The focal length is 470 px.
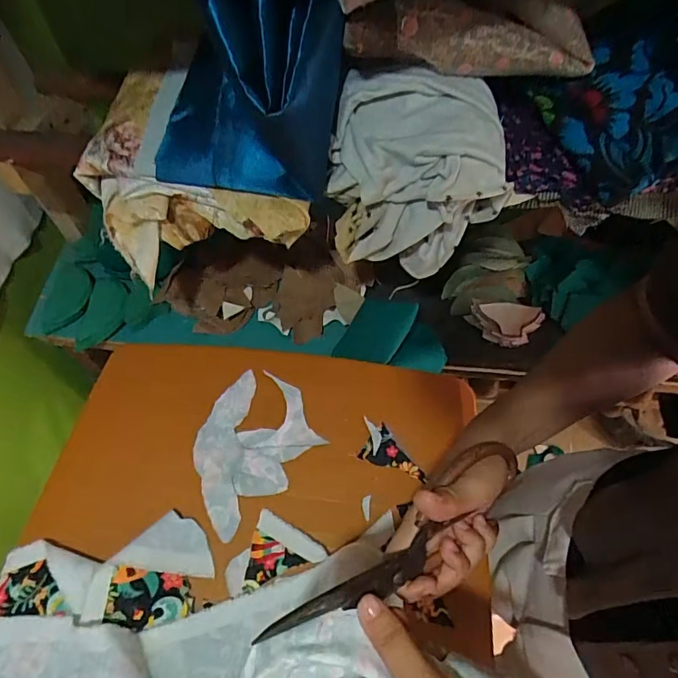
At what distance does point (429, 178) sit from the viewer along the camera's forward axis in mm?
477

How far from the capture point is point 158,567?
47.0 cm

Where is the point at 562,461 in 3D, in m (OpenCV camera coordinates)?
(0.232, 0.128, 0.491)

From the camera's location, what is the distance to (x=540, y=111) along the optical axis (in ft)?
1.681

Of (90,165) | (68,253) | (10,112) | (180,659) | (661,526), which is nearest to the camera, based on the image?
(661,526)

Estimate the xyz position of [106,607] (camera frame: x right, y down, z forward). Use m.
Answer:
(-0.220, 0.255, 0.448)

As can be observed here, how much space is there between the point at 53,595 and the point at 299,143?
52.6 centimetres

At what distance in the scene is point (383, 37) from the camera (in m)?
0.473

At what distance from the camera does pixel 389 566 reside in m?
0.283

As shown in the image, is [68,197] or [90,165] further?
[68,197]

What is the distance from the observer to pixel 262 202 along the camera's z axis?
0.512 meters

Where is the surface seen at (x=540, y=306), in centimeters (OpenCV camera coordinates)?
(31.4, -5.0, 73.5)

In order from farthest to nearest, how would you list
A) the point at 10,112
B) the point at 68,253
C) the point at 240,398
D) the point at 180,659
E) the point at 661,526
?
the point at 68,253, the point at 10,112, the point at 240,398, the point at 180,659, the point at 661,526

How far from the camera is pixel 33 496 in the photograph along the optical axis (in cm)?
83.9

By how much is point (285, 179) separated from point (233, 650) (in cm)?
46.2

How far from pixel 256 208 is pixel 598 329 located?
353mm

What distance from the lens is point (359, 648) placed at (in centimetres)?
25.7

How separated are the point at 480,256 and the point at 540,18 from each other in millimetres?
327

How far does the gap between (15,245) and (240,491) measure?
23.17 inches

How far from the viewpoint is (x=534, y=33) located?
459 mm

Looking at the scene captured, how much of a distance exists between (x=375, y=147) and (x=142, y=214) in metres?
0.265

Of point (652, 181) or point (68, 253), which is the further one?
point (68, 253)
